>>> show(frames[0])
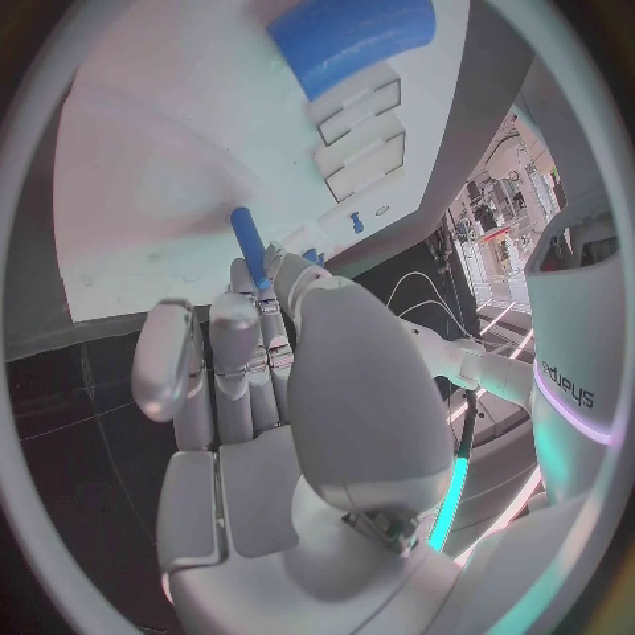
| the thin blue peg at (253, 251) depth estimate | 121 millimetres. |
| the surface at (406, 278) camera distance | 681 millimetres. |
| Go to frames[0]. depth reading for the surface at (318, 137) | 100 millimetres. |
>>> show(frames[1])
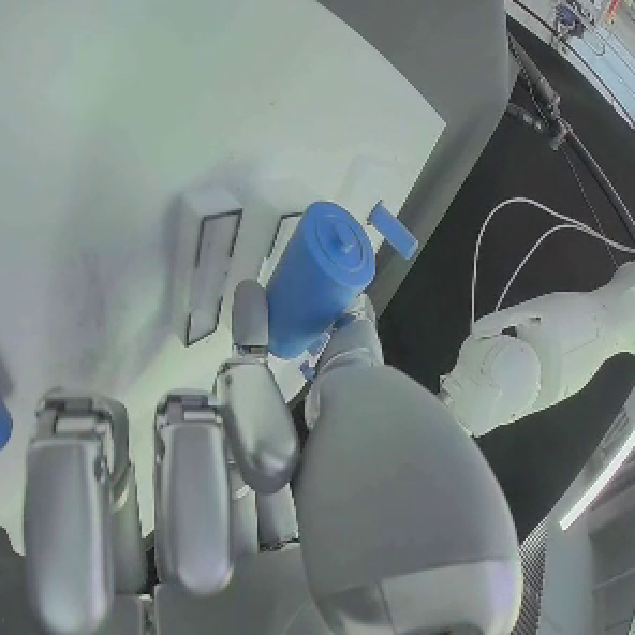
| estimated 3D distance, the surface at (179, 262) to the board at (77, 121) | 56 millimetres. |
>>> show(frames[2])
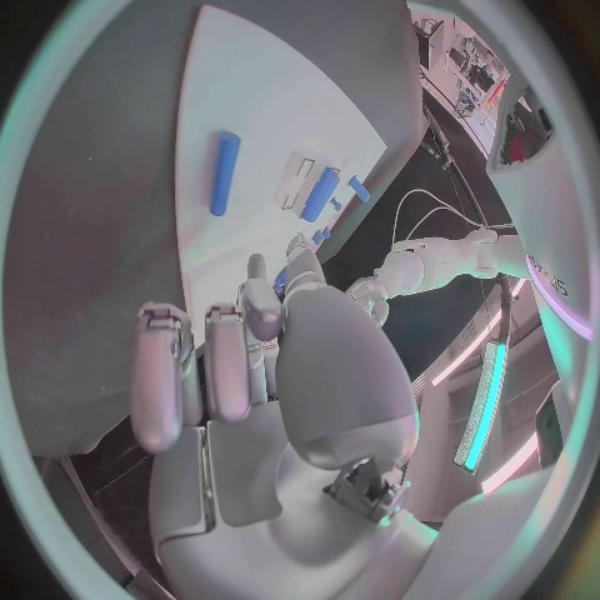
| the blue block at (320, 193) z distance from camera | 183 millimetres. |
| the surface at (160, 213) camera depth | 92 millimetres. |
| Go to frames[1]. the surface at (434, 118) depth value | 231 millimetres. |
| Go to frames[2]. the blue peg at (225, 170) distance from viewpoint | 92 millimetres. |
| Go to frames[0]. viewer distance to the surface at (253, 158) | 97 millimetres. |
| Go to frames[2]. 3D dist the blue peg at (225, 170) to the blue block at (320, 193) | 124 millimetres. |
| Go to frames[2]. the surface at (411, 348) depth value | 919 millimetres. |
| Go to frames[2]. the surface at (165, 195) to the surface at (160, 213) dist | 12 millimetres. |
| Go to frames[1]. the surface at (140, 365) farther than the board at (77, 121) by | 68 millimetres. |
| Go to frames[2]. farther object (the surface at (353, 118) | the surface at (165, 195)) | The surface at (353, 118). |
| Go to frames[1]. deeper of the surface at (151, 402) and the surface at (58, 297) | The surface at (151, 402). |
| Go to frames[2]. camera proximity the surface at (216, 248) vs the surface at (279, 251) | The surface at (216, 248). |
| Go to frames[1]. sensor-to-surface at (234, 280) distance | 123 millimetres. |
